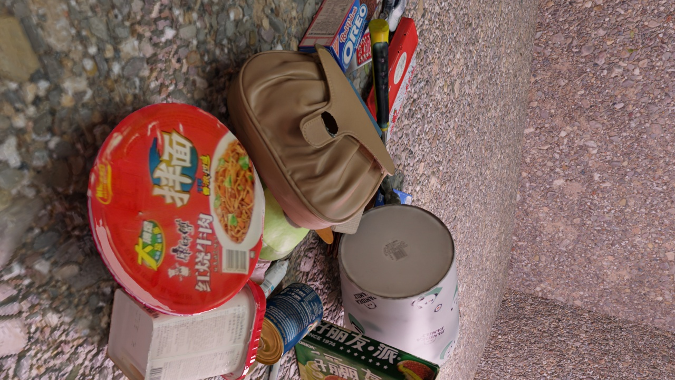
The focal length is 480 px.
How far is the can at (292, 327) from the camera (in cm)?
69.6
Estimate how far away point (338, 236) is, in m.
0.846
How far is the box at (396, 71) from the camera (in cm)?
93.8
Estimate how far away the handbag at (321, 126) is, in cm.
54.1
